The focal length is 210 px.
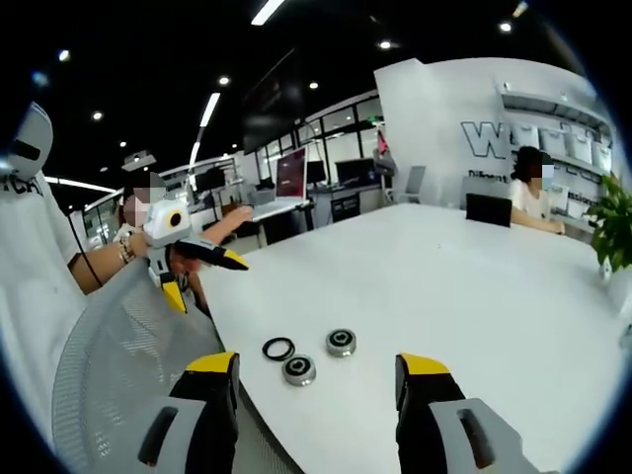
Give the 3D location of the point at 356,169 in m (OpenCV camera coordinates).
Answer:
(0.650, -1.395, 3.248)

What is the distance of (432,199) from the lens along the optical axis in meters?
2.238

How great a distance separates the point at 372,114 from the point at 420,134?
147.6cm

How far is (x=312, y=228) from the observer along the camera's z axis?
1.040 metres

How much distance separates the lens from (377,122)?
3.057 metres

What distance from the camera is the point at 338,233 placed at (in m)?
0.789

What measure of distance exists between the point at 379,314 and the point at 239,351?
0.235m

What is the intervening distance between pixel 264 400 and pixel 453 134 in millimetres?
2756

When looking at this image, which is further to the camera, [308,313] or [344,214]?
[344,214]

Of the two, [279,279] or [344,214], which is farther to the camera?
[344,214]

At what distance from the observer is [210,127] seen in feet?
10.936

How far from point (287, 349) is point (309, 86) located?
383.7 centimetres

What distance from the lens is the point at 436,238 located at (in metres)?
0.610

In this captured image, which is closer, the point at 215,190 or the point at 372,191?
the point at 372,191

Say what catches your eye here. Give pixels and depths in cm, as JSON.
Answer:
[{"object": "wheels", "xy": [298, 370], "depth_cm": 22.3}]

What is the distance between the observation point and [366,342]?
27.8 cm

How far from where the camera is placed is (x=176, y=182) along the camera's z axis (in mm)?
4053

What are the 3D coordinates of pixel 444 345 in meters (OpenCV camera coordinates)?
(0.180, 0.130, 0.237)
